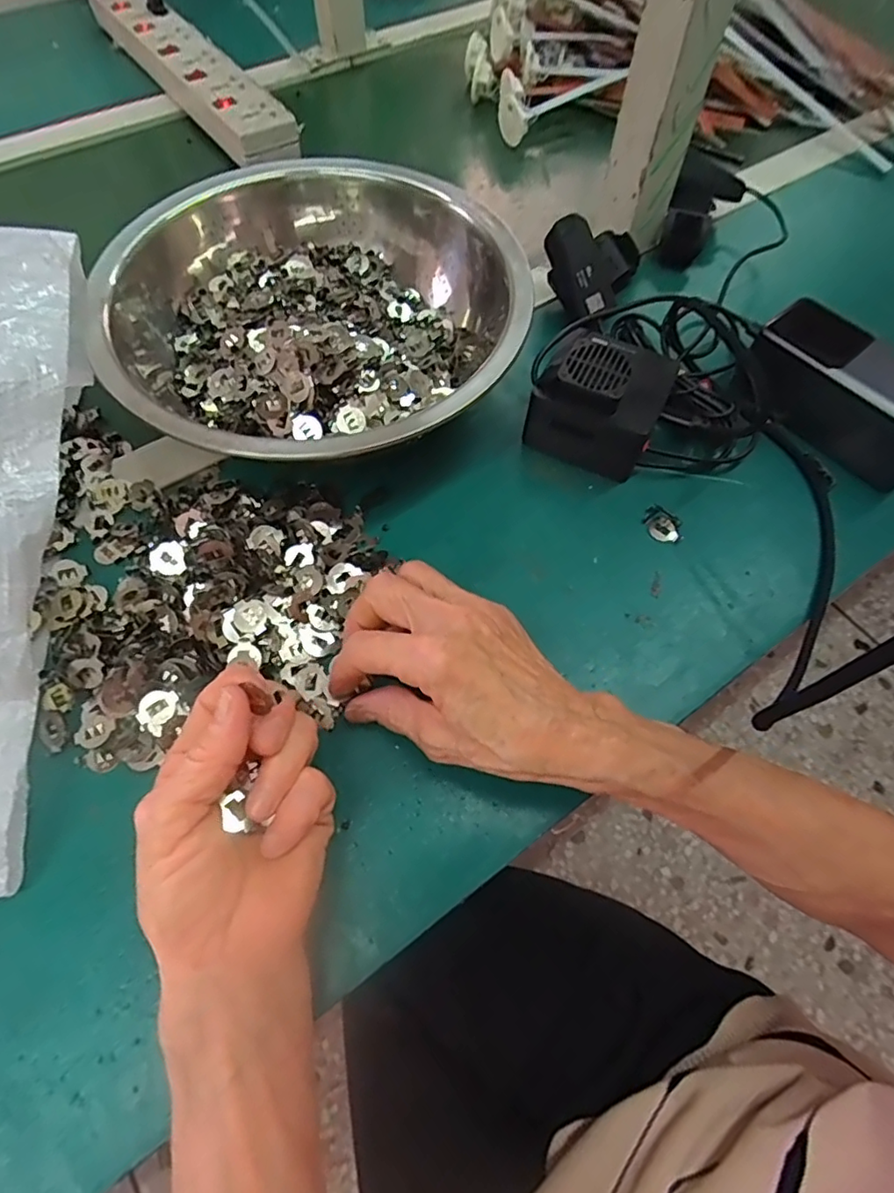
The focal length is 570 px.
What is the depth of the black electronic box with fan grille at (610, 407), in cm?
36.5
